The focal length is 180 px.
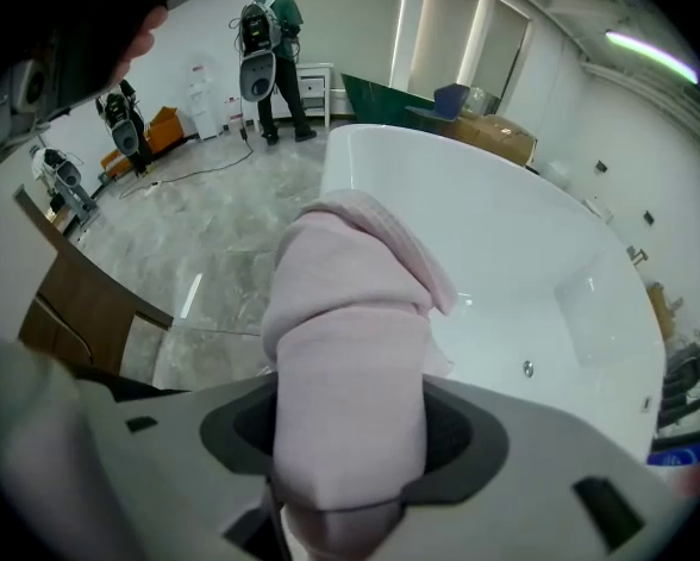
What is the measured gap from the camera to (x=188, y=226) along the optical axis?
0.93m

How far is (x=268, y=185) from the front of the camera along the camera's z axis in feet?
3.82

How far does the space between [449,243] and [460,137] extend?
1.92 m

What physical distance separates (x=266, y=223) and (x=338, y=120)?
2.37m

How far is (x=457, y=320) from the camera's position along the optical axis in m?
0.56

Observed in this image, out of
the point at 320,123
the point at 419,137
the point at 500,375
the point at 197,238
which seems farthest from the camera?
the point at 320,123

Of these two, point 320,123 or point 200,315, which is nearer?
point 200,315

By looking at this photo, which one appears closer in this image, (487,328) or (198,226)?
(487,328)

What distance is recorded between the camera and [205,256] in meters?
0.83

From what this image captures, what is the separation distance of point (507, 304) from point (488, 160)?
1.996 feet

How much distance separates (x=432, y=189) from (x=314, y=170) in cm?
125.3

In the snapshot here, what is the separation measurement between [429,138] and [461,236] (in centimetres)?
25.7

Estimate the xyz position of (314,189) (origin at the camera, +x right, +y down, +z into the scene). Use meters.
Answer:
(-0.240, -0.620, 1.148)

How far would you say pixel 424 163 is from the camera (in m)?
0.30

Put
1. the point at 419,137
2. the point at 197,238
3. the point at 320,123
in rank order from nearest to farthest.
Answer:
the point at 419,137 → the point at 197,238 → the point at 320,123

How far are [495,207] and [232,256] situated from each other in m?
1.09

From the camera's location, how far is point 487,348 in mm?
517

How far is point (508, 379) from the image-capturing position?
459mm

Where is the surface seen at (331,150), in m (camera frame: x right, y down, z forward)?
(-0.026, -0.178, 0.216)

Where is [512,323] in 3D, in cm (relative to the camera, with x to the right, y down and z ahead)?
(66.2, 17.1, 57.1)

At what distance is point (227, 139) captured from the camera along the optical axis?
1.74 metres

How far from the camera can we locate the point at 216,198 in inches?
42.57

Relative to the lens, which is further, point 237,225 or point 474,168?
point 237,225
